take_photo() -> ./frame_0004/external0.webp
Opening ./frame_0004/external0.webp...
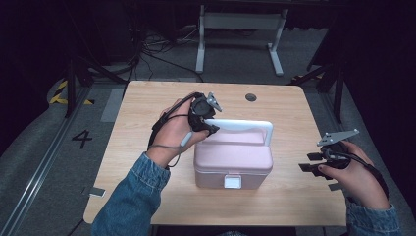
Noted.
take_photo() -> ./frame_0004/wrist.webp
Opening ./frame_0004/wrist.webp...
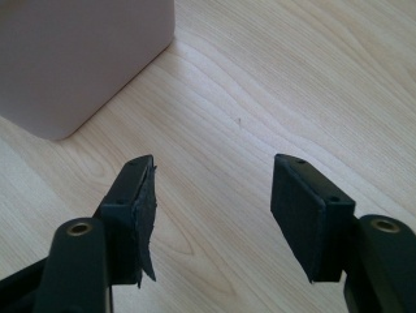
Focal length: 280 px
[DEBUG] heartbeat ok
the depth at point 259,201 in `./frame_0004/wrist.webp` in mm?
217 mm
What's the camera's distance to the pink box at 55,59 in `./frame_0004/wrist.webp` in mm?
151 mm
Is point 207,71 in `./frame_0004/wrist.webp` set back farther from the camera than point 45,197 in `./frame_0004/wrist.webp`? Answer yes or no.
yes
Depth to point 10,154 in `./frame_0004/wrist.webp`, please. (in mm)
215 mm
